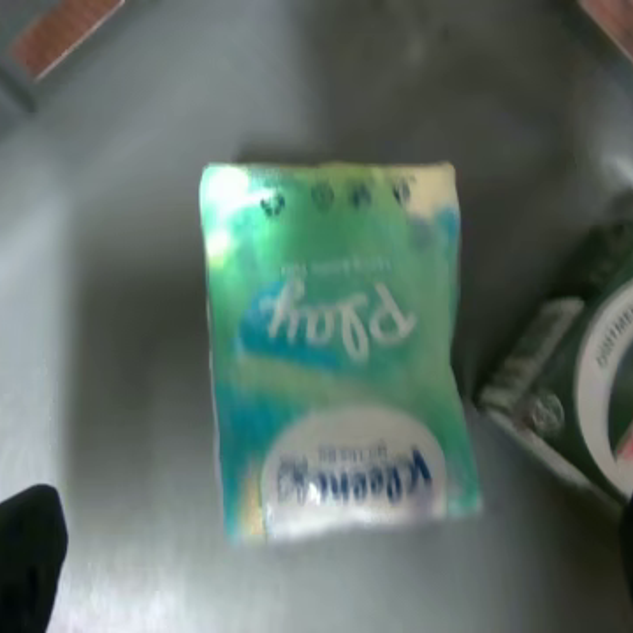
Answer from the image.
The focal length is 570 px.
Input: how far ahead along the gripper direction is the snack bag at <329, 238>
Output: The snack bag at <329, 238>: 0.038 meters.
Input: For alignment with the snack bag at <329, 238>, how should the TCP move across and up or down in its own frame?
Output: The gripper should go 0.001 meters to the left and 0.036 meters up.
